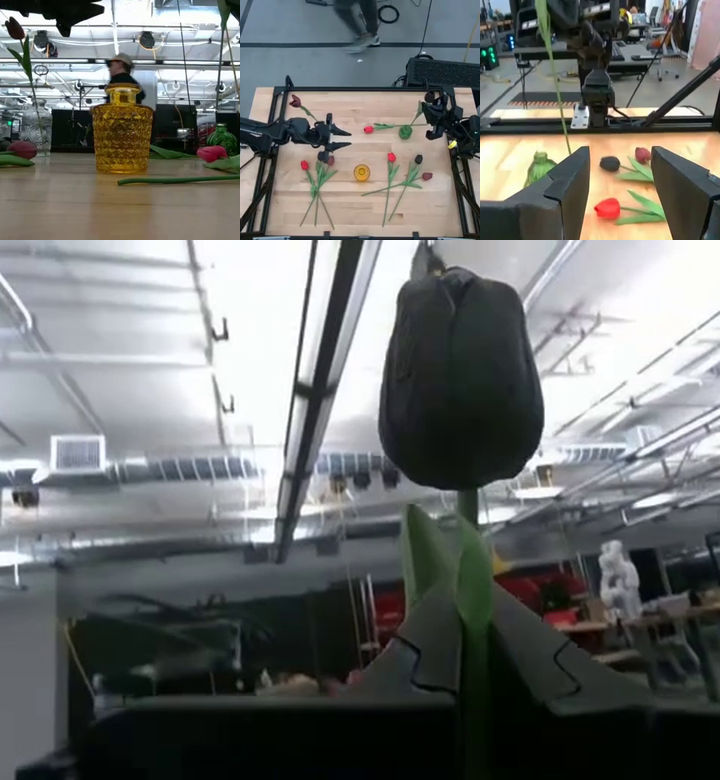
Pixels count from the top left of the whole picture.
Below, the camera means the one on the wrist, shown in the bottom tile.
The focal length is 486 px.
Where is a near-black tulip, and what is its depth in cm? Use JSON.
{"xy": [458, 375], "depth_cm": 8.8}
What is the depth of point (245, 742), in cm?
3.5
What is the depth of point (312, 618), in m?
4.664
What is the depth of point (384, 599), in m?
4.665
